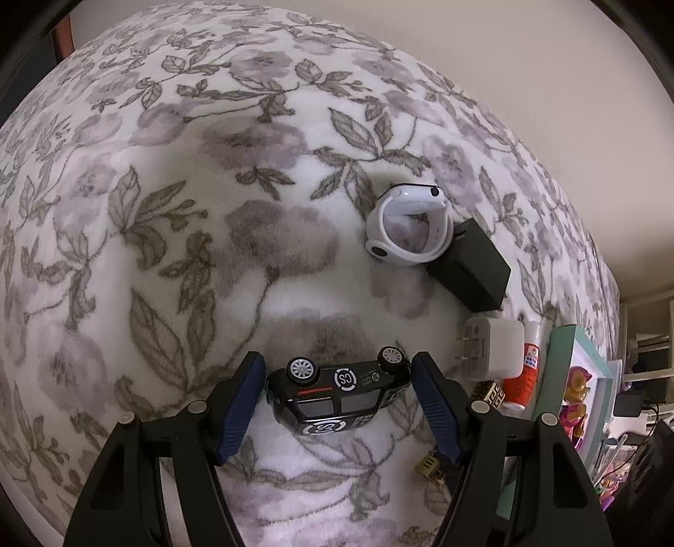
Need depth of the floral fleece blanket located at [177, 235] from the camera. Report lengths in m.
0.124 metres
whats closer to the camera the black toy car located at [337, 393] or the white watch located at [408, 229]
the black toy car
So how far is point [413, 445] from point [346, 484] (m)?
0.049 metres
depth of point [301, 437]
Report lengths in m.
0.121 metres
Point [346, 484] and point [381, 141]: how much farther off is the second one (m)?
0.057 metres
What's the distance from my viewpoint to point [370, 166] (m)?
0.168 metres
